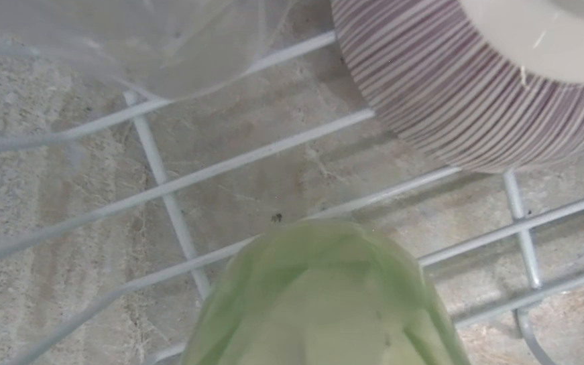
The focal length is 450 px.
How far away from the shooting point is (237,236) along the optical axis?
0.177 meters

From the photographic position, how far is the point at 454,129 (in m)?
0.122

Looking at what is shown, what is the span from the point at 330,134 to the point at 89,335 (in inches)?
4.79

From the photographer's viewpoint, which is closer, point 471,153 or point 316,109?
point 471,153

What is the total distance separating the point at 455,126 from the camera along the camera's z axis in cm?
12.2

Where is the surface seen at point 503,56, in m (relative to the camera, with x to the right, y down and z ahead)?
(0.049, -0.027, 0.104)

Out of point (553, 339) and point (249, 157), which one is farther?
point (553, 339)

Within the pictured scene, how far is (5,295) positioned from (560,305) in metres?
0.224

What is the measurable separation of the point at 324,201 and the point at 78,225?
0.096m

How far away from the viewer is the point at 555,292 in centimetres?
17.8

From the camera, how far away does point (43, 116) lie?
0.570 feet

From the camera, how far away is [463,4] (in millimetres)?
103

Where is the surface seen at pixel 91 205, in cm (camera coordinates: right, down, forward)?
(-7.7, 0.9, 17.7)

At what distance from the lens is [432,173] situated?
17.4 cm

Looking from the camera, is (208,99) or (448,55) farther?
(208,99)

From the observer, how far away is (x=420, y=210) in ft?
0.575

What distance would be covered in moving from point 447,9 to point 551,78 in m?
0.028
